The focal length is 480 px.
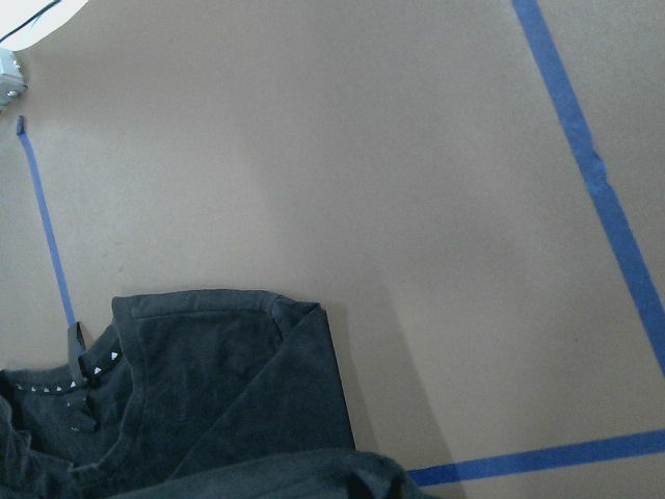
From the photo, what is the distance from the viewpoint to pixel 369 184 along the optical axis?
278 mm

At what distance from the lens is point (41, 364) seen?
0.424 m

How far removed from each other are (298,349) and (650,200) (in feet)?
0.647

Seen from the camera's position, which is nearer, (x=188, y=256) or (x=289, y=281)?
(x=289, y=281)

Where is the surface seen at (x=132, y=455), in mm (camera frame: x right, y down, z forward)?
(-154, 159, 366)

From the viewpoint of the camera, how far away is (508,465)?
244 mm

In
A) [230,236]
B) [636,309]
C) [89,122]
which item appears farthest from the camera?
[89,122]

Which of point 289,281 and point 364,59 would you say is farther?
point 289,281

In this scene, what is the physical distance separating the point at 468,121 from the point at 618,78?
0.227 ft

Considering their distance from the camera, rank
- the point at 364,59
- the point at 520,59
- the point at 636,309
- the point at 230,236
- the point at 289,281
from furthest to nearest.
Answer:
1. the point at 230,236
2. the point at 289,281
3. the point at 364,59
4. the point at 520,59
5. the point at 636,309

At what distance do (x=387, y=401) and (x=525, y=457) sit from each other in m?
0.076

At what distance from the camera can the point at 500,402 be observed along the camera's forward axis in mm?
246

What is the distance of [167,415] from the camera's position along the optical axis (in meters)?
0.347

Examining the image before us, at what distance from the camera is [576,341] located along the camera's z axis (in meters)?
0.230

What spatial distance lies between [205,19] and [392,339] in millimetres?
250

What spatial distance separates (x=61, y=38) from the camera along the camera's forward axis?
1.323 feet

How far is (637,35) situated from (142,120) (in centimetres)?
31.6

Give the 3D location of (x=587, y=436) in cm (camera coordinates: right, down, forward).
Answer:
(12.1, 8.9, 22.8)

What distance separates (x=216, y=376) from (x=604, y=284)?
0.240 metres

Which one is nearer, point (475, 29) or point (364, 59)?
point (475, 29)

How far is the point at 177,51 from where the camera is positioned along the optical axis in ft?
1.131

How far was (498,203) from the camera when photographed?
0.245 m

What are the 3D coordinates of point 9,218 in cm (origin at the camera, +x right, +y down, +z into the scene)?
(-30.0, -2.7, 44.3)
